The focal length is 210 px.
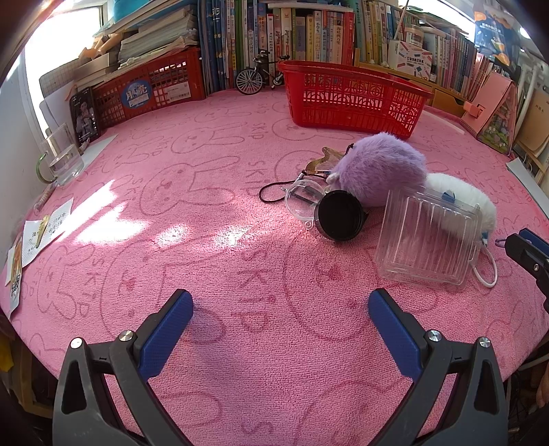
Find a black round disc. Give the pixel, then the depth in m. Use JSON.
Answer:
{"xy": [340, 220], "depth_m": 0.127}

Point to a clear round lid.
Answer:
[304, 199]

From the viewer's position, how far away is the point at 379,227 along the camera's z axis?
144 mm

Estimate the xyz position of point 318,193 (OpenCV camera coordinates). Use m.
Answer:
(0.030, -0.028, 0.158)

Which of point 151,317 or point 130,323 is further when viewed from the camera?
point 130,323

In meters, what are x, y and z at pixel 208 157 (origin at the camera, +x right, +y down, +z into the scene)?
(-0.076, -0.080, 0.210)

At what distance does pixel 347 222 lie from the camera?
12.8cm

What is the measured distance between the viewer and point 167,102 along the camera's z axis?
392mm

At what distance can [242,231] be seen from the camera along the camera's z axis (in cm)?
14.4

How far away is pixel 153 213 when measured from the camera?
0.520 ft

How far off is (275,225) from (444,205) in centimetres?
12.0

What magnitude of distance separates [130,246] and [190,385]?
113 mm

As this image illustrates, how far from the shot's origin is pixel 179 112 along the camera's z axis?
0.347 meters

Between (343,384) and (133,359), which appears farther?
(343,384)

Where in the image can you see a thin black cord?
(271, 189)

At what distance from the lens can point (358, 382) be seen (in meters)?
0.081

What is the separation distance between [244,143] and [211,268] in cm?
15.9

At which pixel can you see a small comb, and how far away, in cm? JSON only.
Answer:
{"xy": [323, 161], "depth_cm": 19.4}

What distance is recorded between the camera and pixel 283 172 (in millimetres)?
187

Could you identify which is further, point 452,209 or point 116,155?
point 116,155

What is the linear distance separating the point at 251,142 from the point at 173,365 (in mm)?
227
